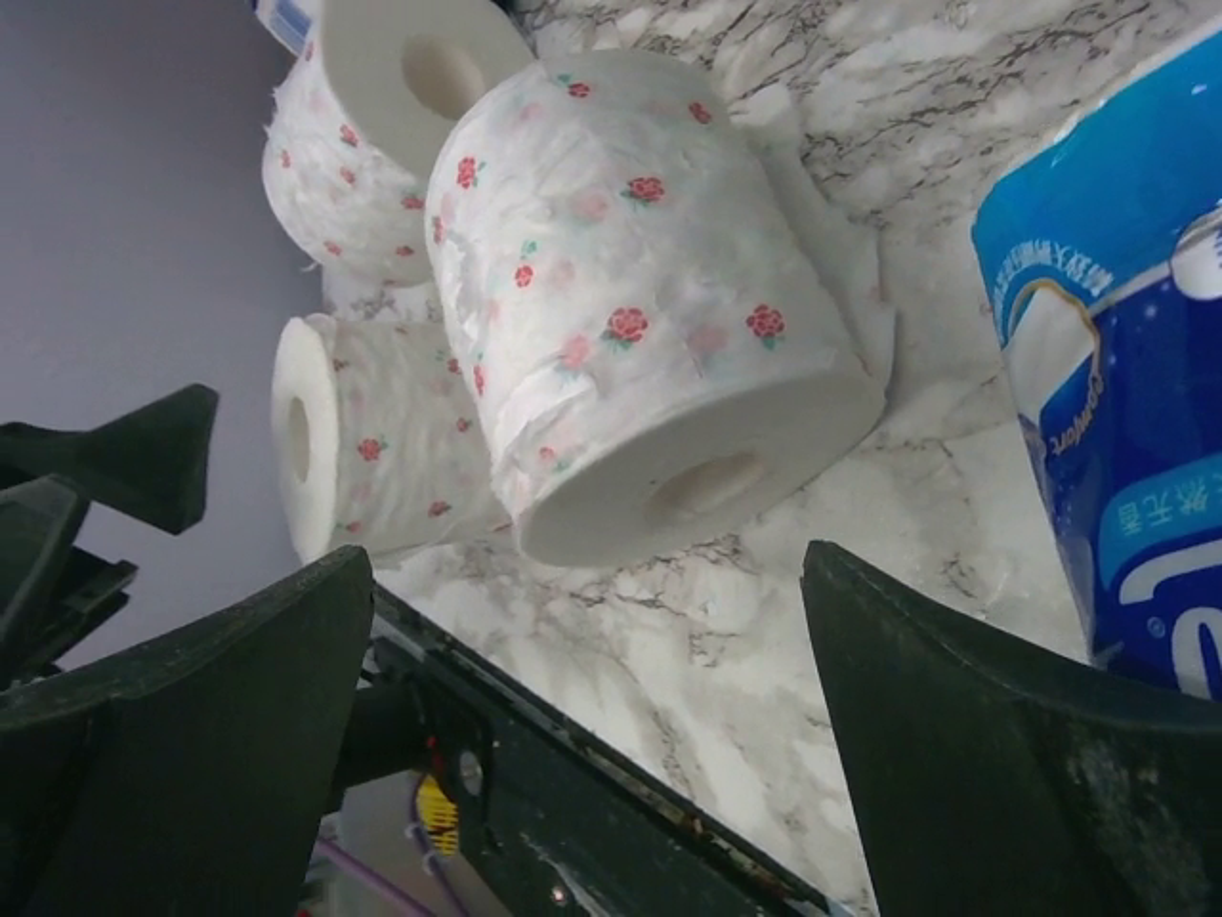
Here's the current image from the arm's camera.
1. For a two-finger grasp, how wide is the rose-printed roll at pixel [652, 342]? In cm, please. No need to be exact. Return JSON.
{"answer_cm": 10}
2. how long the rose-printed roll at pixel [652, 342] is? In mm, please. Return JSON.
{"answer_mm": 152}
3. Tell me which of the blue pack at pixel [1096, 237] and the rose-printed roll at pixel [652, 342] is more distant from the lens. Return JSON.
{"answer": "rose-printed roll"}
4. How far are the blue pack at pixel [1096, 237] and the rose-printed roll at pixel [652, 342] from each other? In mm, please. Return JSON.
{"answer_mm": 98}
